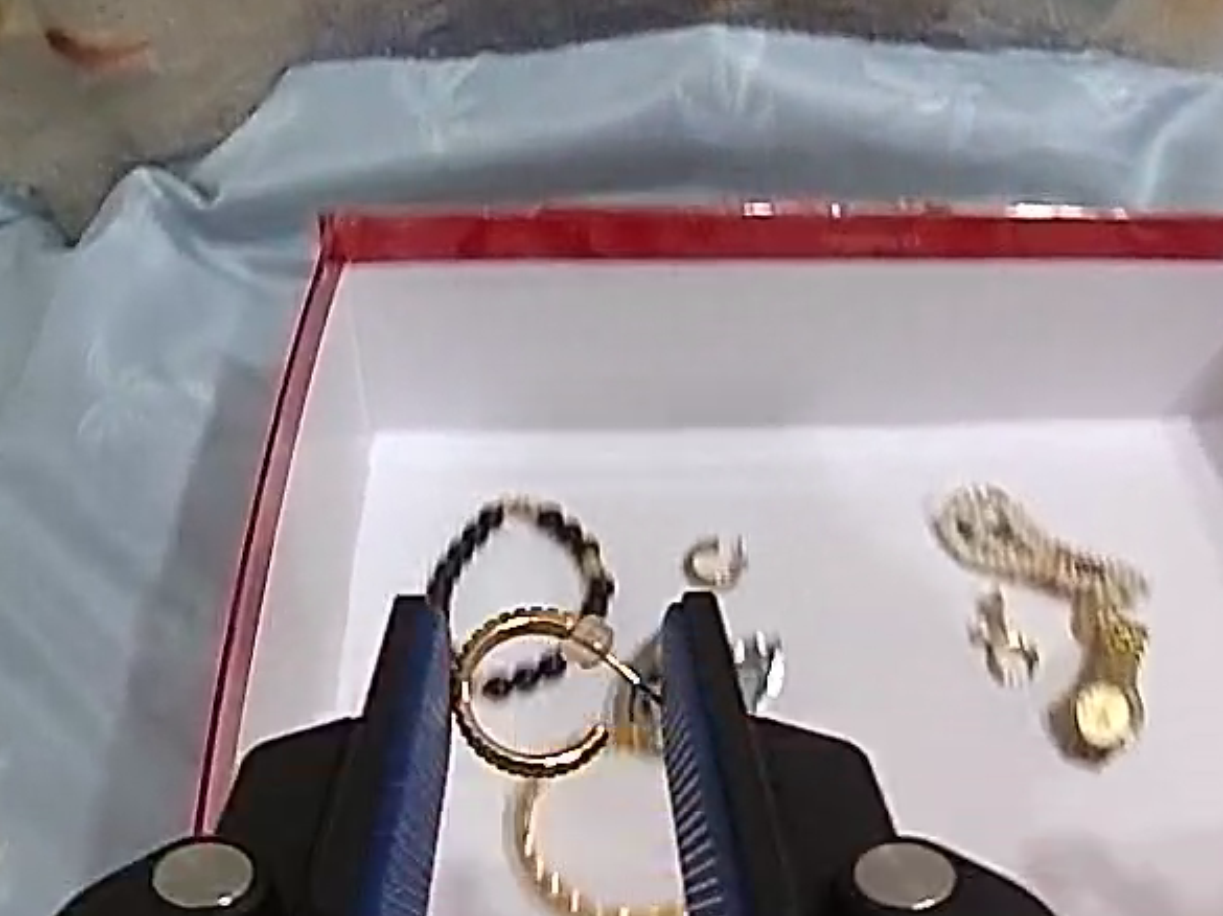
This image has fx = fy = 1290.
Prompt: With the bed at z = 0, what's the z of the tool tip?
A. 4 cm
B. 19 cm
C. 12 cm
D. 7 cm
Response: B.

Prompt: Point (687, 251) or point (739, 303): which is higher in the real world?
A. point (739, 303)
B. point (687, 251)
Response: B.

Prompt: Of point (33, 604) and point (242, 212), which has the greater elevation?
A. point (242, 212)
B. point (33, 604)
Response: A.

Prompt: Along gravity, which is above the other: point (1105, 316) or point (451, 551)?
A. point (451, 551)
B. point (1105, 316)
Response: B.

